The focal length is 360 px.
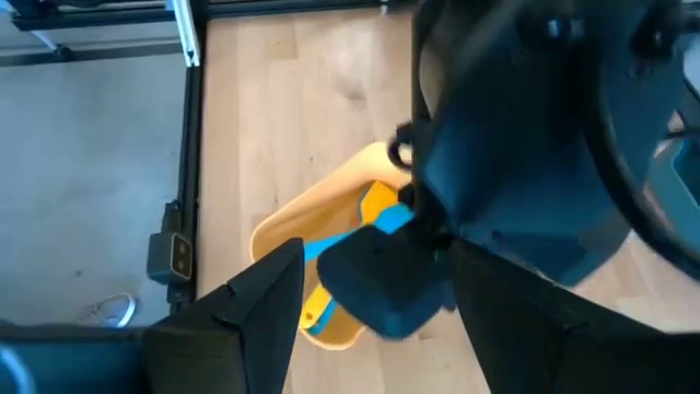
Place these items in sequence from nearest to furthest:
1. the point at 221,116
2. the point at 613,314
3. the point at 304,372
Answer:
the point at 613,314 → the point at 304,372 → the point at 221,116

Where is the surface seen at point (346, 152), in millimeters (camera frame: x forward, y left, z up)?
(483, 4, 59)

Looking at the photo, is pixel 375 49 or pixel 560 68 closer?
pixel 560 68

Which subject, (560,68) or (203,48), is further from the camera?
(203,48)

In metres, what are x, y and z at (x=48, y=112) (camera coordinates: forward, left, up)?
(1.326, 1.130, 0.316)

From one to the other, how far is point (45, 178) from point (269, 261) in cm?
149.0

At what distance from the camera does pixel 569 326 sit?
60 mm

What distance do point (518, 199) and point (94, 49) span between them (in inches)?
72.78

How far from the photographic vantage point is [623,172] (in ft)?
0.326

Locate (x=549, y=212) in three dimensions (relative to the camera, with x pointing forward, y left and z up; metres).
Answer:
(0.133, -0.076, -0.006)

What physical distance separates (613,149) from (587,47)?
29 millimetres

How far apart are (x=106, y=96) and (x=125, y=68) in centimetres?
14.9

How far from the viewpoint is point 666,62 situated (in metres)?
0.091

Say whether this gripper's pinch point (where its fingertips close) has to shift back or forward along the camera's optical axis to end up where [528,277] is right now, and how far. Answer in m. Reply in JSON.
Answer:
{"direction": "back", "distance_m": 0.030}

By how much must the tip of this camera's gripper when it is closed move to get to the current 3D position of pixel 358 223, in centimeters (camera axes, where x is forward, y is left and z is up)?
(32.7, -0.1, -1.5)

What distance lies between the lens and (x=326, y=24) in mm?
593

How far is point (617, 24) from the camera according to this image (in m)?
0.085

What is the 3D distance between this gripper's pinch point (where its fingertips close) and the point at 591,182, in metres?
0.077

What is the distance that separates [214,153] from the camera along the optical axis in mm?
476

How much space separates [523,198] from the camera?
0.130m

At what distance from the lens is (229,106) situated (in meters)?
0.511

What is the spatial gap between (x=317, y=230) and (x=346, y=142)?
13.9 cm

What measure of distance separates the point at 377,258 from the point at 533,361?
4.31 inches

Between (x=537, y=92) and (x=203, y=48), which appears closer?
(x=537, y=92)

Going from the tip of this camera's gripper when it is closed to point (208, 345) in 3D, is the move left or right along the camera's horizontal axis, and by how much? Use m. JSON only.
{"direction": "left", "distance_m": 0.029}

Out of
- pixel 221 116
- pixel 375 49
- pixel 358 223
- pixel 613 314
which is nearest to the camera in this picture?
pixel 613 314

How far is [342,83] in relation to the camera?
1.761ft
